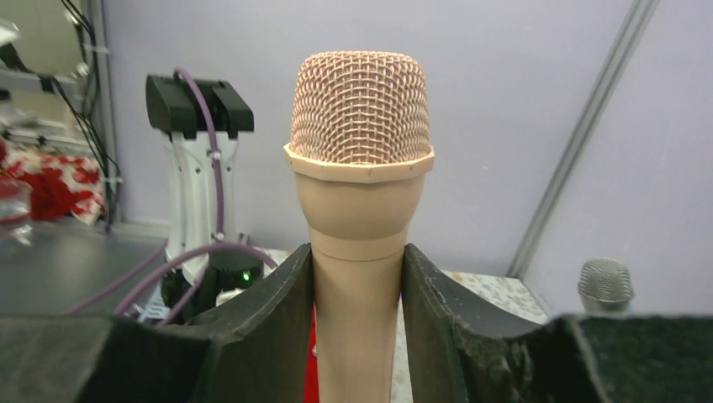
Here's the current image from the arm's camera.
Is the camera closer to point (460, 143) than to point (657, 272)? No.
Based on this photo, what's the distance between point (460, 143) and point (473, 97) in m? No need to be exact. 0.11 meters.
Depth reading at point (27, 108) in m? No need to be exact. 1.17 meters.
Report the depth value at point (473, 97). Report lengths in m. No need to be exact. 0.79 meters.
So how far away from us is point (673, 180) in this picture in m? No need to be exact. 0.63 meters.
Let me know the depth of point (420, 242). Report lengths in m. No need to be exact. 0.95 meters.
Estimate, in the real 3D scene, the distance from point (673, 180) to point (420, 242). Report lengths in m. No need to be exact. 0.52 meters.
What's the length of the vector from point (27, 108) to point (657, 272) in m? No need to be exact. 1.74 meters.
